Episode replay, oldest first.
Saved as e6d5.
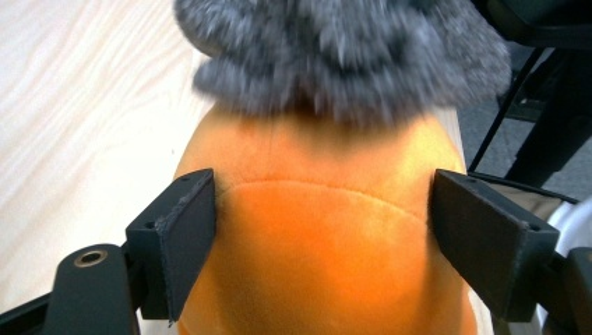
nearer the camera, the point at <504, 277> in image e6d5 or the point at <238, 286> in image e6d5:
The point at <504, 277> in image e6d5.
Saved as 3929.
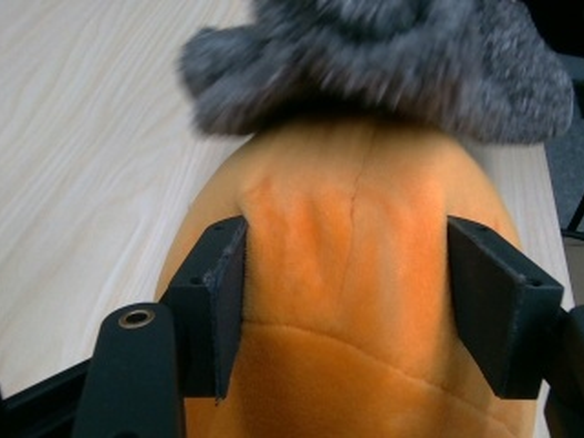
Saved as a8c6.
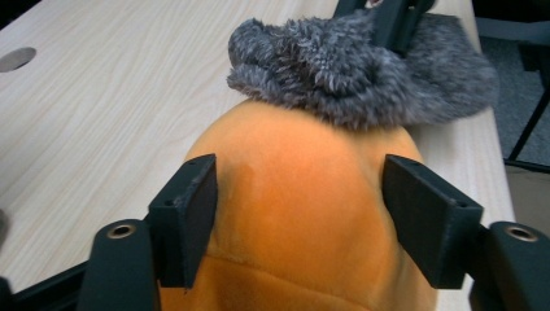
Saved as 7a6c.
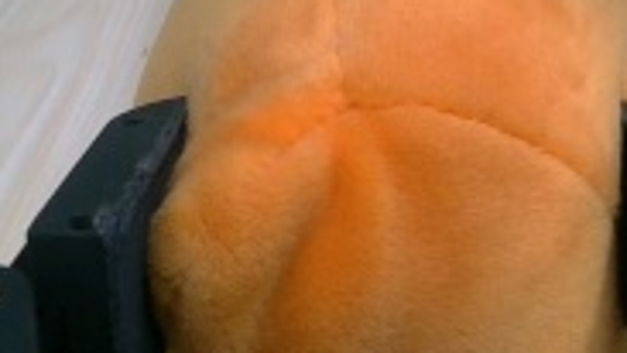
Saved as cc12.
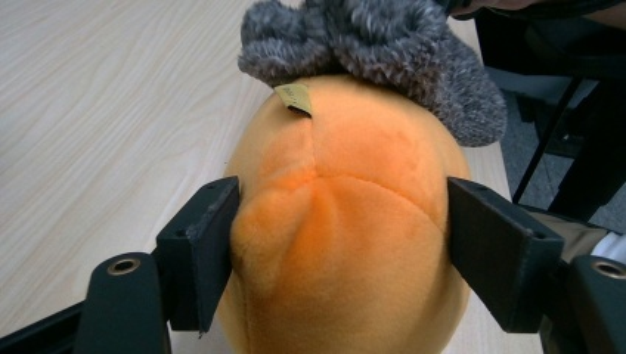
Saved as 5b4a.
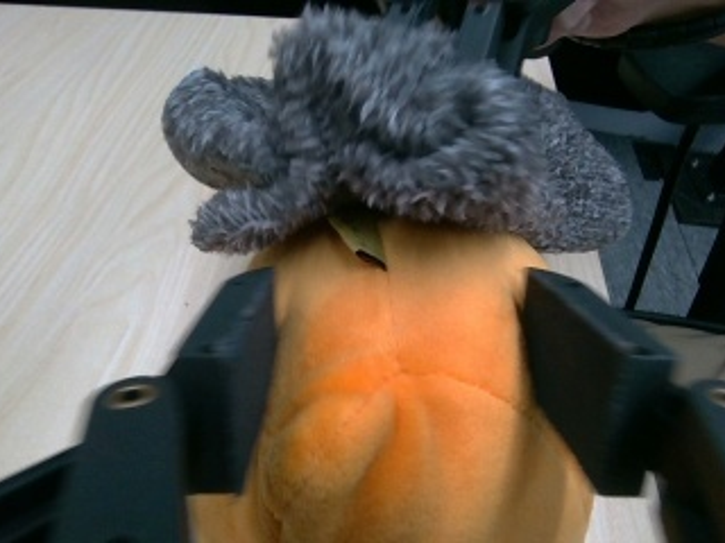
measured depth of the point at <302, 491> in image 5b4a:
2.9in.
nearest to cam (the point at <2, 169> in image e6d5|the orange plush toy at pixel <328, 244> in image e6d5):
The orange plush toy at pixel <328, 244> in image e6d5.
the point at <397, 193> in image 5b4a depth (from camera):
3.9in.
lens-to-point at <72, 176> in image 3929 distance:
9.7in.
